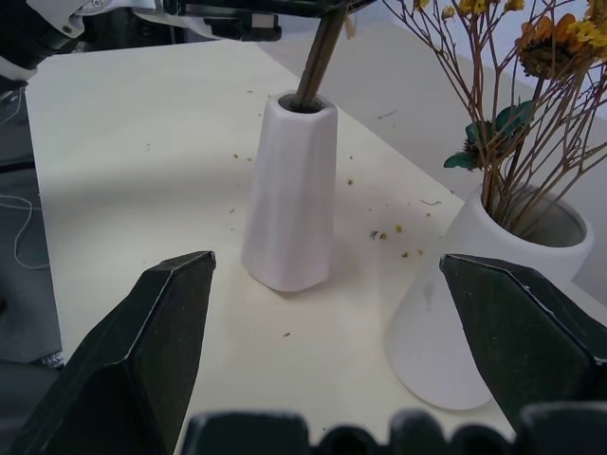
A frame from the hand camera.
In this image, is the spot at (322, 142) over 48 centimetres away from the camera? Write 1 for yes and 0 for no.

0

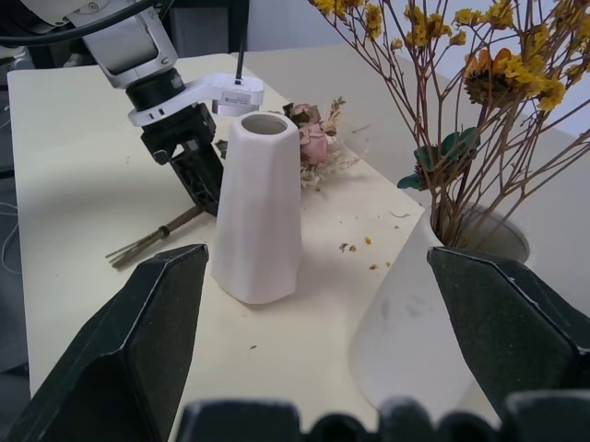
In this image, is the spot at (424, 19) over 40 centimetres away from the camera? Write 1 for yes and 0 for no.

0

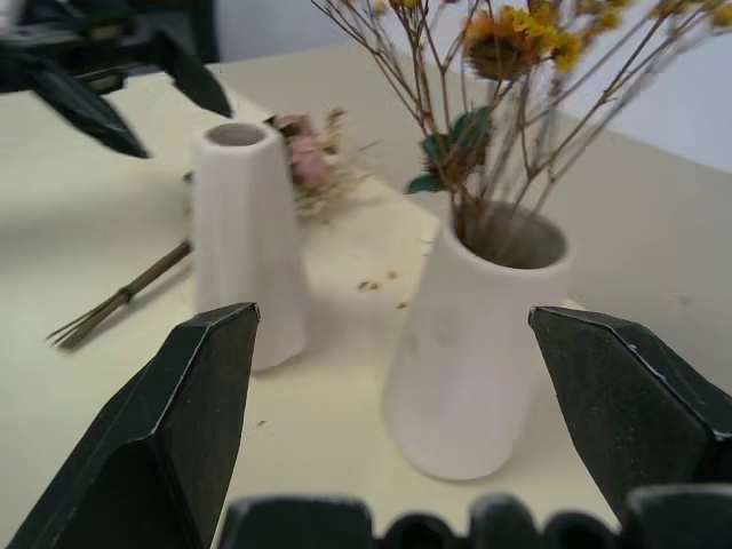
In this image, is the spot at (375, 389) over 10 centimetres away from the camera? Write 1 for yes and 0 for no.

1

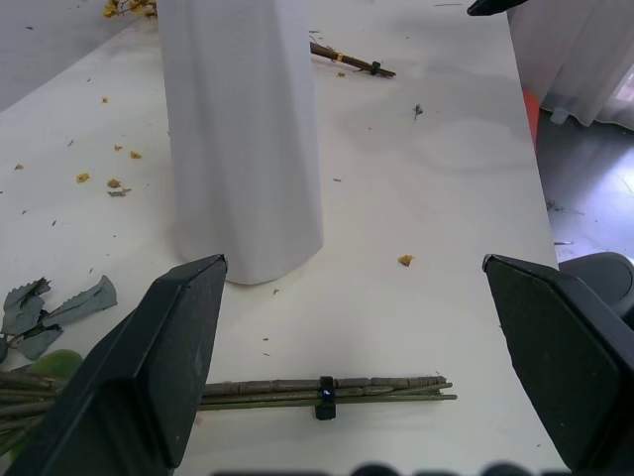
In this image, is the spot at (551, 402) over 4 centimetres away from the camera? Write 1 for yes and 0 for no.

1

